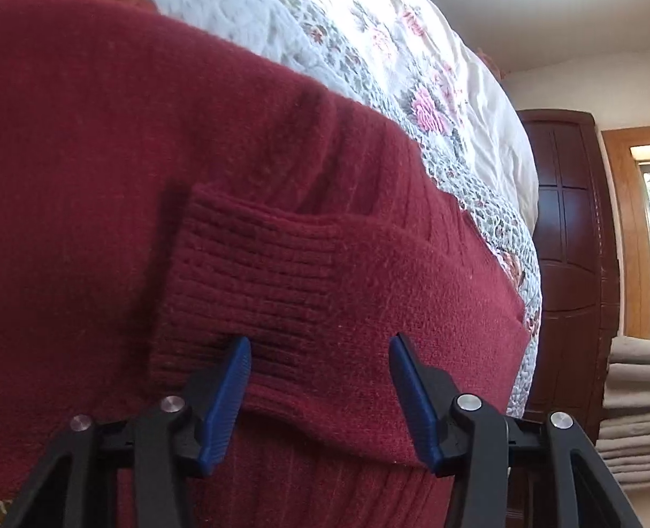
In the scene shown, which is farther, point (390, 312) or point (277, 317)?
point (390, 312)

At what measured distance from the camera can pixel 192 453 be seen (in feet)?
0.202

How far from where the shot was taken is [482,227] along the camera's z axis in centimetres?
42.3

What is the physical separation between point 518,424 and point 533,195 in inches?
46.21

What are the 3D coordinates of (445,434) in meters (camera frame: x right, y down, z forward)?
(0.030, 0.042, 0.070)

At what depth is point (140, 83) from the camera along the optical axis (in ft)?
0.260

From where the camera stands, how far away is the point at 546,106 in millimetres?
1331

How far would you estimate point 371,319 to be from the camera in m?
0.134

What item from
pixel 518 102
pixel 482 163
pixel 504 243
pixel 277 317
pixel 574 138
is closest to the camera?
pixel 277 317

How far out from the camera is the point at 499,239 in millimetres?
443

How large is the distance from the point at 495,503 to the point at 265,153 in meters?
0.125

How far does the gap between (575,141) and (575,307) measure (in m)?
0.776

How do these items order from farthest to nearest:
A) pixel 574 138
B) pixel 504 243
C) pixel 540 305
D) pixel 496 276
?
pixel 574 138 > pixel 540 305 > pixel 504 243 > pixel 496 276

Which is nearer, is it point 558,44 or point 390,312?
point 390,312

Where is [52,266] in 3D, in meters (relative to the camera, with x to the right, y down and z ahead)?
(-0.073, 0.001, 0.066)

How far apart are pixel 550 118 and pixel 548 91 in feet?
1.136

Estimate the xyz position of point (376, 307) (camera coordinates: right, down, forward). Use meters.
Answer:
(0.021, 0.018, 0.135)

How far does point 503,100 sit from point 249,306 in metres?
1.194

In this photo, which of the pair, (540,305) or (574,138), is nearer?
(540,305)

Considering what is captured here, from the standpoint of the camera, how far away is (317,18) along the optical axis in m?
0.215

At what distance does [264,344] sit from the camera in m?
0.116

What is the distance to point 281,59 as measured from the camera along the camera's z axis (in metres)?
0.132

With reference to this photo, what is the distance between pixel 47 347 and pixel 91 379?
0.060ft
